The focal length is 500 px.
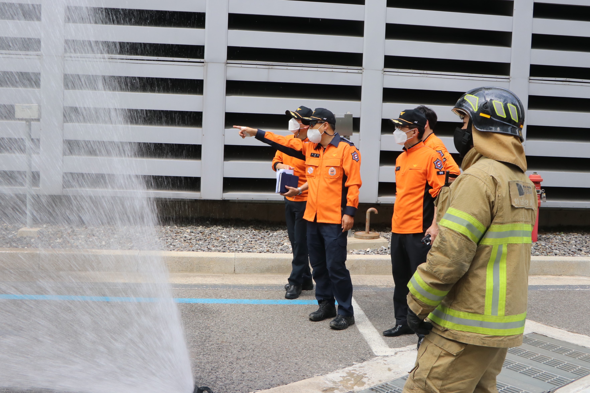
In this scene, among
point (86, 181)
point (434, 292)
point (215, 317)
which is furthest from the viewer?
point (86, 181)

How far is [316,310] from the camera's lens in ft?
17.1

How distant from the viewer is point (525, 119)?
32.2 feet

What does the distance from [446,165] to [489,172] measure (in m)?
2.52

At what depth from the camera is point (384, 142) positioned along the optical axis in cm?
932

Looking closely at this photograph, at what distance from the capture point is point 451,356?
2.20 m

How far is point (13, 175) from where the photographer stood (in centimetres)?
909

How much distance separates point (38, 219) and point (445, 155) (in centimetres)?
757

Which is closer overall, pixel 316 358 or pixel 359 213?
pixel 316 358

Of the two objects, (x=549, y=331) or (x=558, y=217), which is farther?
(x=558, y=217)

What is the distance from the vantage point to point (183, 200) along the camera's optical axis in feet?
30.7

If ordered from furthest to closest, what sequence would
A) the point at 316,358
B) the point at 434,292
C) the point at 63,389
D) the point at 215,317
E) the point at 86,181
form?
the point at 86,181 → the point at 215,317 → the point at 316,358 → the point at 63,389 → the point at 434,292

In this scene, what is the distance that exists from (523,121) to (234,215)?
7.56 meters

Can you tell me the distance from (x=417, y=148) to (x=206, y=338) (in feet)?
8.39

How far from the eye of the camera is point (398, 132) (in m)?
4.60

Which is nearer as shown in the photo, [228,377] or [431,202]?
[228,377]

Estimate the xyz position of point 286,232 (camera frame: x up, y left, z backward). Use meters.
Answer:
(-0.65, 0.15, -9.03)

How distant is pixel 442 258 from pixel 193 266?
5.07 m

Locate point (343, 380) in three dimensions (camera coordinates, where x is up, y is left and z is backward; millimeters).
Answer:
(-1326, -350, -3607)

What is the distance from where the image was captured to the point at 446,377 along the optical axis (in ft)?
7.16

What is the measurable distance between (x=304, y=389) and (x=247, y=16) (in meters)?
7.64

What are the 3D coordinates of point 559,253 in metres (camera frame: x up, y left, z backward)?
(-0.91, -4.25, -8.07)

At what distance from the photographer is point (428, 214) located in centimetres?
455
